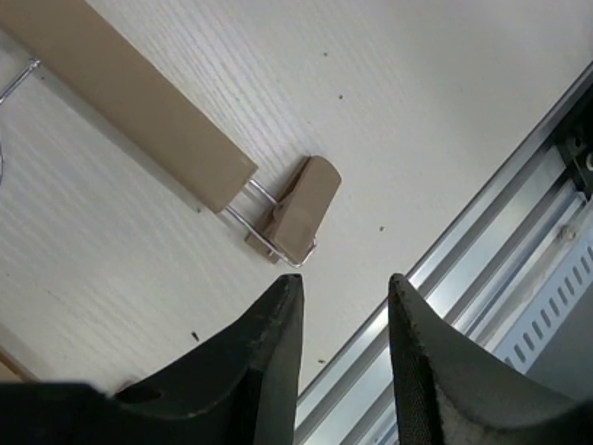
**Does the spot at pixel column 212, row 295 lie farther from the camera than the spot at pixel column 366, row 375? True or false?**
false

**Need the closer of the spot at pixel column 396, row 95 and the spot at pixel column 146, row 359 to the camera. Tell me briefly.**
Pretty sure it's the spot at pixel column 146, row 359.

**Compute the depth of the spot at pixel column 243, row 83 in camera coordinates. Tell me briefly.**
I'd estimate 0.267 m.

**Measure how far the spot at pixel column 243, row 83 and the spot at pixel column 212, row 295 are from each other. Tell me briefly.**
The distance is about 0.101 m.

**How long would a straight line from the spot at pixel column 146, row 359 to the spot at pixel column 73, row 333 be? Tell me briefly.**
Estimated: 0.034 m.

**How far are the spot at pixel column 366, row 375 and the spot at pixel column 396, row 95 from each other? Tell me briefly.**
Estimated: 0.159 m.

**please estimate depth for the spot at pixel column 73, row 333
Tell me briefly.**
Looks like 0.246 m.

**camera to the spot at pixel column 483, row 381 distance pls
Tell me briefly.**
About 0.077 m from the camera.

